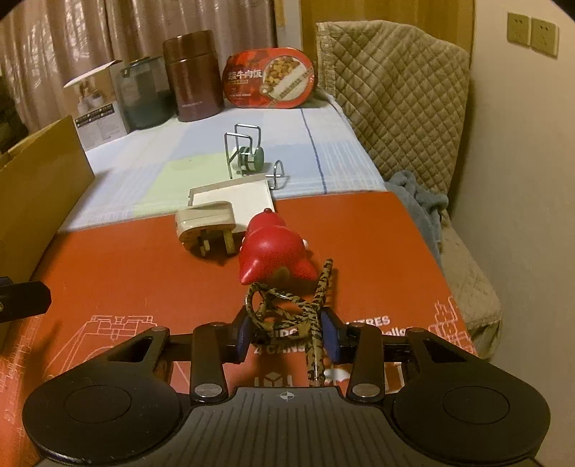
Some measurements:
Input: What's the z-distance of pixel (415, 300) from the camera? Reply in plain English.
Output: In this image, the depth of pixel (415, 300) is roughly 18.4 cm.
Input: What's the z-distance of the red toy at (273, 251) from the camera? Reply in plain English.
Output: In this image, the depth of the red toy at (273, 251) is roughly 17.5 cm.
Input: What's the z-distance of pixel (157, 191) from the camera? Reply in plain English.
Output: In this image, the depth of pixel (157, 191) is roughly 31.5 cm.
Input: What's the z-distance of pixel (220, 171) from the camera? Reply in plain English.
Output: In this image, the depth of pixel (220, 171) is roughly 33.3 cm.
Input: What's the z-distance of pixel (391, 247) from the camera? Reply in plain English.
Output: In this image, the depth of pixel (391, 247) is roughly 22.2 cm.
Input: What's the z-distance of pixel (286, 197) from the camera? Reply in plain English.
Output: In this image, the depth of pixel (286, 197) is roughly 28.2 cm.
